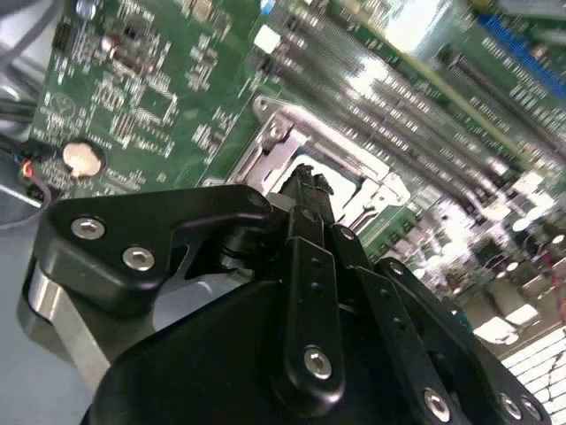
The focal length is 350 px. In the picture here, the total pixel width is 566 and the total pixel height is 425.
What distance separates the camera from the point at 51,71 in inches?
6.64

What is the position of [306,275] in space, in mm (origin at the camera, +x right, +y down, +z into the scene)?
(6, 16, 85)

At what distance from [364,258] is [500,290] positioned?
163 mm

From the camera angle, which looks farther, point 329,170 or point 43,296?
point 329,170

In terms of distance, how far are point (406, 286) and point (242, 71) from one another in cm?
12.1

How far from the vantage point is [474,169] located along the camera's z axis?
0.188 meters

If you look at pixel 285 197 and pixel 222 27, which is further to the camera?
pixel 222 27

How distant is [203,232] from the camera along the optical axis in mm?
94

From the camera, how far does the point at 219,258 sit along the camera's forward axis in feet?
0.352

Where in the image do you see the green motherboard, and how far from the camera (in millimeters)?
(149, 79), 170 millimeters

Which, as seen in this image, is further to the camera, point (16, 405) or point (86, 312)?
point (16, 405)

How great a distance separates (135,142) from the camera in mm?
188

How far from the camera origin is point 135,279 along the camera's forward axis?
0.066m

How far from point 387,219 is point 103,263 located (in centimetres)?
17.4

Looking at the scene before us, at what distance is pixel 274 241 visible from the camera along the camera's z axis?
4.47 inches

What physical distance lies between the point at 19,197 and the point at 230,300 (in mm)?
187

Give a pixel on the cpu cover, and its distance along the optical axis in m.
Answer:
(292, 146), 0.179 m

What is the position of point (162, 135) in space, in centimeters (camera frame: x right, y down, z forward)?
(-6.3, -4.0, 18.5)

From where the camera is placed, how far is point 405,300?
0.347 feet
